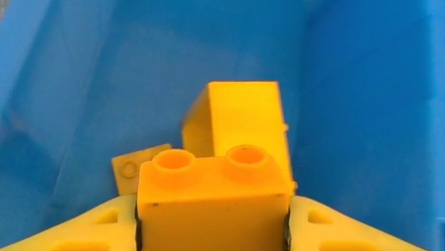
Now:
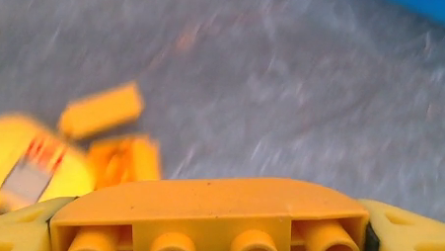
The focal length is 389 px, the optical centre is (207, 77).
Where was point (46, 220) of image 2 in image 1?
on the gripper
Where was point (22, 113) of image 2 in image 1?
out of view
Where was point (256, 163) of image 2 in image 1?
out of view
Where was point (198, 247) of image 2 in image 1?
moved
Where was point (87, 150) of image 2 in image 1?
out of view
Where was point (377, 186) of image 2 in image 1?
out of view
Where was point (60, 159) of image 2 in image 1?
out of view
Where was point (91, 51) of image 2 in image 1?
out of view
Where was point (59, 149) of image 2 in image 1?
out of view
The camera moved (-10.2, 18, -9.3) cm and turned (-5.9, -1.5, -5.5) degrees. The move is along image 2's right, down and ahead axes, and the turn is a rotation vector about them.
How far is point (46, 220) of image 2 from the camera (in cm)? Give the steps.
Same point in image 1: it moves with the camera, so can't triangulate
Estimated depth ≈ 7.7 cm
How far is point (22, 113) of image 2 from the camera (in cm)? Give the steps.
Same point in image 1: out of view, so can't triangulate
Estimated depth ≈ 22.3 cm
